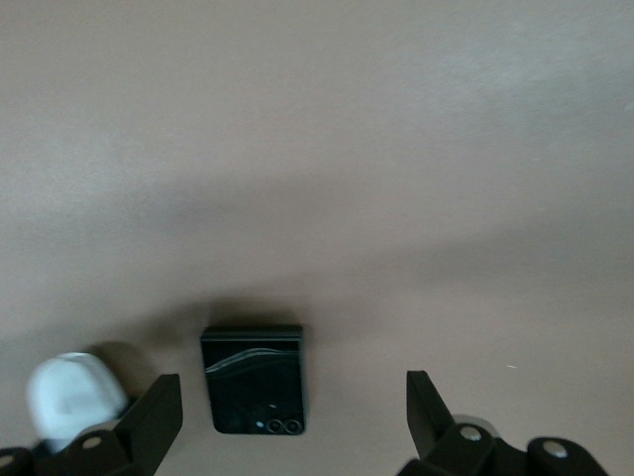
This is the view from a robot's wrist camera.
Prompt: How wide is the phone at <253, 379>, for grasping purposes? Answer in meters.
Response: 0.067 m

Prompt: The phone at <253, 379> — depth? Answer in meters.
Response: 0.261 m

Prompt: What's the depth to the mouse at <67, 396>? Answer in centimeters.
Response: 25.7 cm

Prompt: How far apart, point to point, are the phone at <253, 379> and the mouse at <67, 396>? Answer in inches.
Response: 5.0 in

